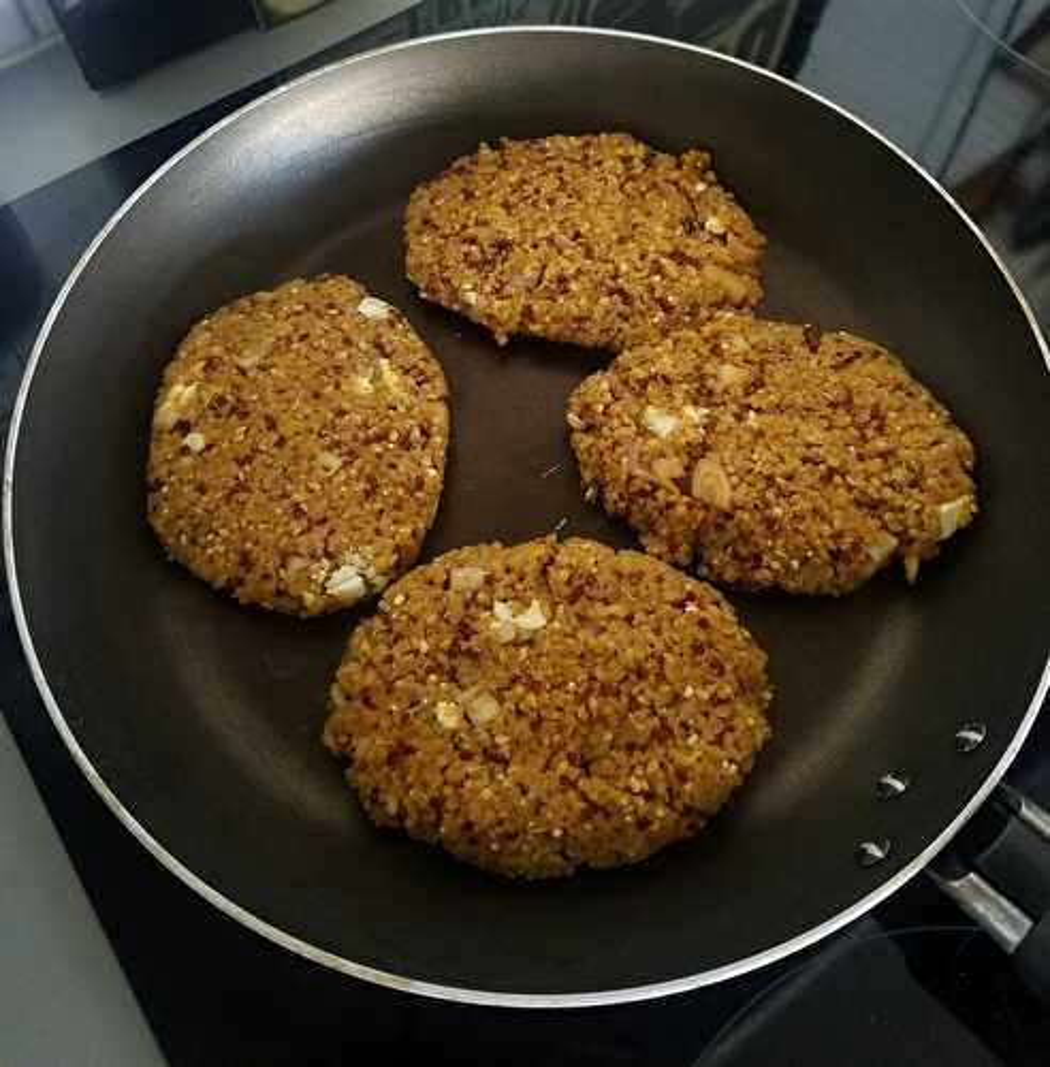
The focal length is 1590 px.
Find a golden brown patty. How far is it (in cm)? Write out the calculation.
Pixel: (547, 705)
Edges: (333, 713), (769, 696)
Apparent size = sqrt((769 - 333)^2 + (713 - 696)^2) = 436 px
Actual size ≈ 11.3 cm
Depth = focal length * actual size / apparent size = 1590 * 11.3 / 436 = 41.2 cm
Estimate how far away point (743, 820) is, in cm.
41.4
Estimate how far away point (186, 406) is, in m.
0.453
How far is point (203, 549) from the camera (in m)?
0.438
